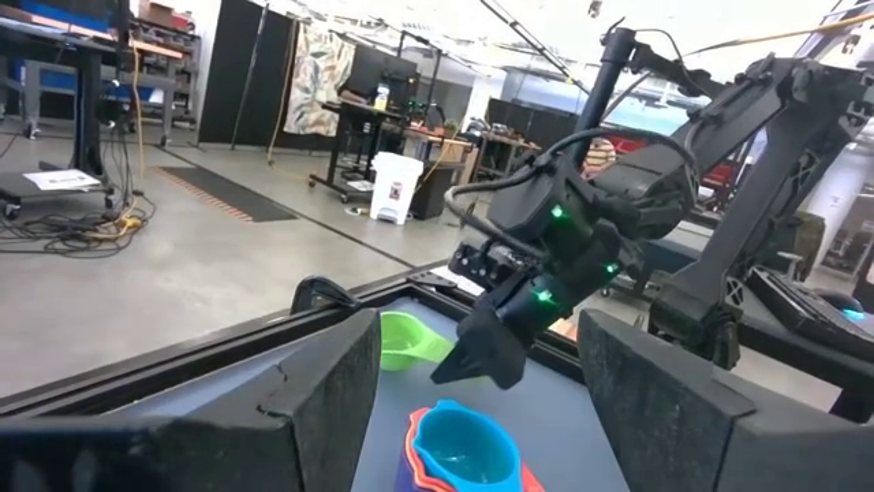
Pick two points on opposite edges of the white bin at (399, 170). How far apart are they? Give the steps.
True size ≈ 59.9 cm
Edges: (385, 219), (399, 156)
Apparent size = √((399 - 385)² + (219 - 156)²) = 65 px
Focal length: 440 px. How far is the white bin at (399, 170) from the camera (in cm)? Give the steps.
Depth = focal length × true size / apparent size = 440 × 59.9 / 65 = 405.5 cm
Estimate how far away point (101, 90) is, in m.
2.850
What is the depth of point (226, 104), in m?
5.148
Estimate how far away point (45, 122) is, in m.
3.694
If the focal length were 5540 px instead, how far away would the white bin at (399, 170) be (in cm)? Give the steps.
Depth = focal length × true size / apparent size = 5540 × 59.9 / 65 = 5105.3 cm
